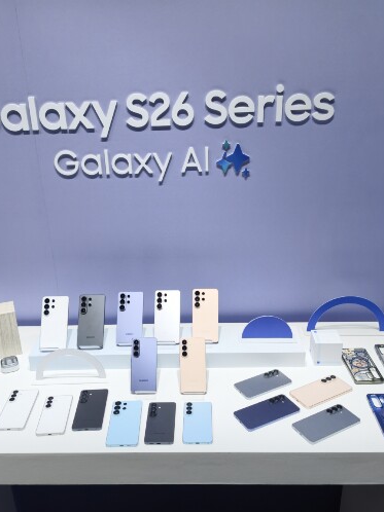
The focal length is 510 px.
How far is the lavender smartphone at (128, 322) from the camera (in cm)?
158.0
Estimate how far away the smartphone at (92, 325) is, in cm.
157.0
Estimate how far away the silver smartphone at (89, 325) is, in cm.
157.0
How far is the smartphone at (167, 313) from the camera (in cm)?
158.1
